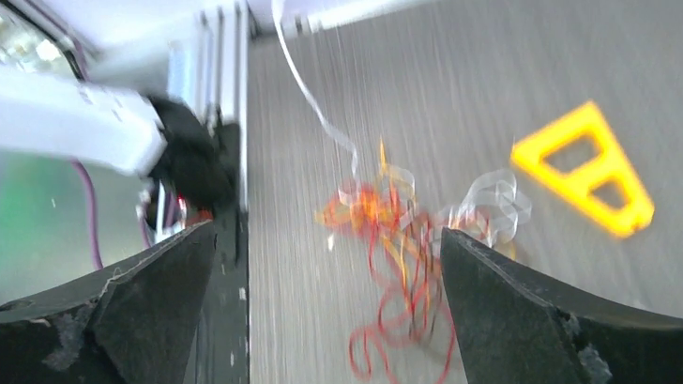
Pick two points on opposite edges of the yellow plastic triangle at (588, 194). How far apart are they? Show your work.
Actual size ≈ 12.4 cm
Edge pixels: (549, 124), (611, 233)
Size in pixels = √((611 − 549)² + (233 − 124)²) = 125 px
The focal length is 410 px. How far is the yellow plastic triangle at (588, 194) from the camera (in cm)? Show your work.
Depth = focal length × actual size ÷ size in pixels = 410 × 12.4 ÷ 125 = 40.7 cm
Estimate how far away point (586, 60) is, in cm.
45.8
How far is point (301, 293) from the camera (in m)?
0.45
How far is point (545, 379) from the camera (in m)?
0.08
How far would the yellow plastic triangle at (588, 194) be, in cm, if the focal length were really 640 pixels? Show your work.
Depth = focal length × actual size ÷ size in pixels = 640 × 12.4 ÷ 125 = 63.5 cm
